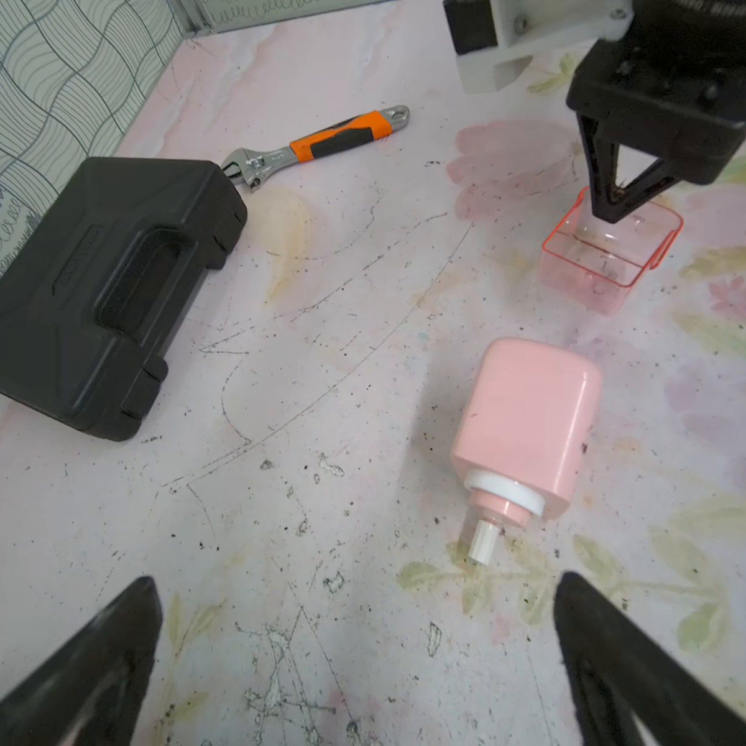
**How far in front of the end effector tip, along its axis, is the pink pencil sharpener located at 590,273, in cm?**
21.8 centimetres

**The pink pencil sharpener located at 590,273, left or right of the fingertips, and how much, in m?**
0.159 metres right

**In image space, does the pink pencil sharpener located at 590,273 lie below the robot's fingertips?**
no

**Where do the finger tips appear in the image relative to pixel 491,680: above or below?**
above

